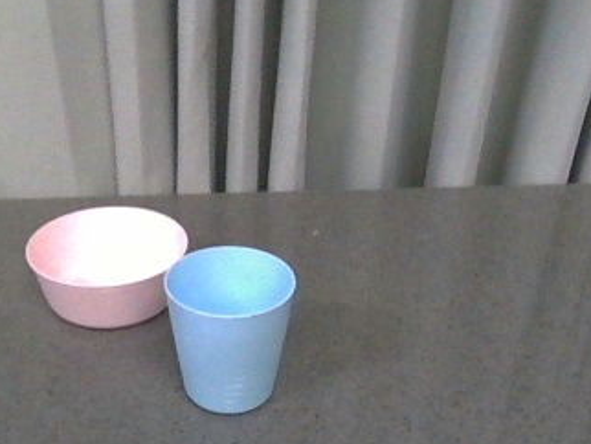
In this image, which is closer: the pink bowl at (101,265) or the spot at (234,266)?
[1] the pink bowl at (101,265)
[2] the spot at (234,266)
[2] the spot at (234,266)
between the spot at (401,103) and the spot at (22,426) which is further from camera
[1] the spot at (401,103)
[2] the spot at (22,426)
[1] the spot at (401,103)
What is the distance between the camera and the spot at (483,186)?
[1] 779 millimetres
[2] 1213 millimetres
[1] 779 millimetres
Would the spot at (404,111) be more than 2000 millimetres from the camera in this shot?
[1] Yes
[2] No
[2] No
